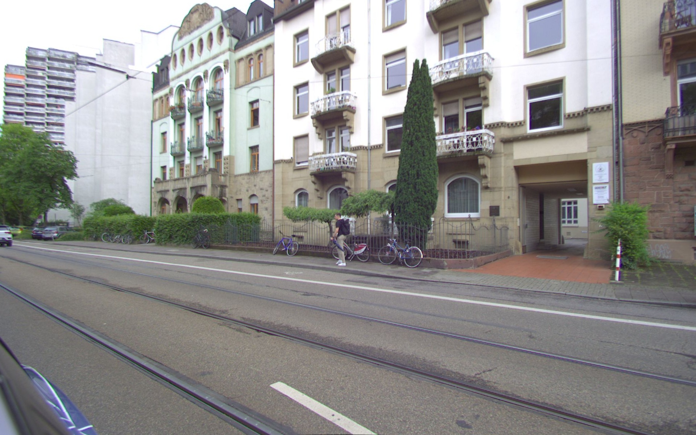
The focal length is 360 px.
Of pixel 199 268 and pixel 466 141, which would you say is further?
pixel 466 141

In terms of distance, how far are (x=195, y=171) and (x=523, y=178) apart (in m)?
27.2

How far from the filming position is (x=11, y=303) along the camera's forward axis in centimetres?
677

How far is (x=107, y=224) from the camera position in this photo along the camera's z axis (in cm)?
2963

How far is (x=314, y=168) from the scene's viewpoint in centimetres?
2205

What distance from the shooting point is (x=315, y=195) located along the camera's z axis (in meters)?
23.2

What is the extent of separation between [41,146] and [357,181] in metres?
42.1

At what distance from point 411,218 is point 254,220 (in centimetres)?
1428

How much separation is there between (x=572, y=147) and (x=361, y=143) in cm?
1053

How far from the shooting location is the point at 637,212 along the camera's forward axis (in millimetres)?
11923

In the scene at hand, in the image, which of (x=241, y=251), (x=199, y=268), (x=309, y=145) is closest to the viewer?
(x=199, y=268)

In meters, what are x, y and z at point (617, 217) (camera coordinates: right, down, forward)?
(8.94, 0.05, 11.76)

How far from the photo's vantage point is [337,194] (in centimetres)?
2338

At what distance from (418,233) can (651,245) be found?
810 centimetres

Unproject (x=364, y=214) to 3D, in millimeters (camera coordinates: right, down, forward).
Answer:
(989, -86, 16715)

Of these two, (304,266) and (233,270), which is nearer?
(233,270)

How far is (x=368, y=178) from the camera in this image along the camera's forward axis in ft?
69.0

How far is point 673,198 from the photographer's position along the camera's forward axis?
1280 centimetres

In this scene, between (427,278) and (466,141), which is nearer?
(427,278)

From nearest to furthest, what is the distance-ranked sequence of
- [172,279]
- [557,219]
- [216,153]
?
[172,279], [557,219], [216,153]

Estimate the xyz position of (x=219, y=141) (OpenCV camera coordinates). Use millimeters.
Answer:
(-11814, -7017, 34744)

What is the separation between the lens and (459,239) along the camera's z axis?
1699 centimetres

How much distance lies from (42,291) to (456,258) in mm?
11175
